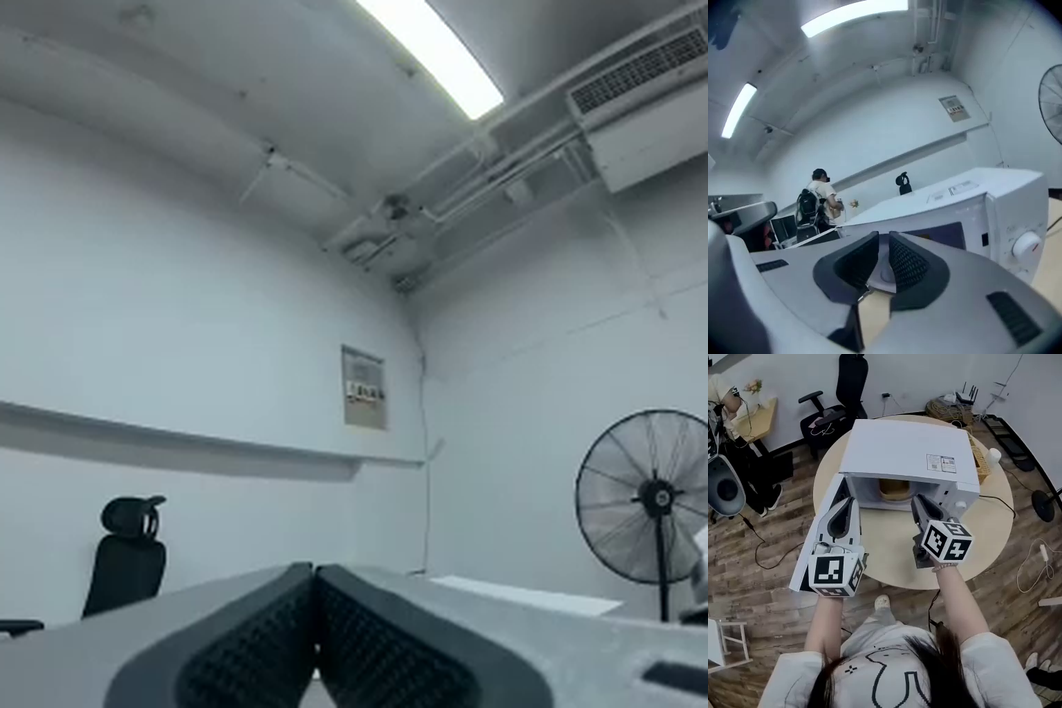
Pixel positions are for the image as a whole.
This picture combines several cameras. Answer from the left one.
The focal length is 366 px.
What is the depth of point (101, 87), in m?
1.387
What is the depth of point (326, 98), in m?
1.794
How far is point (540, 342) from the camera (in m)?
2.273
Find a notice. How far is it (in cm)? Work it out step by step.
Pixel: (367, 386)
Edge pixels: (365, 352), (365, 427)
Span in pixels = 427 - 352 = 75 px
Physical span ≈ 55.3 cm
Distance = focal length · physical span / span in pixels = 366 · 55.3 / 75 = 269.9 cm
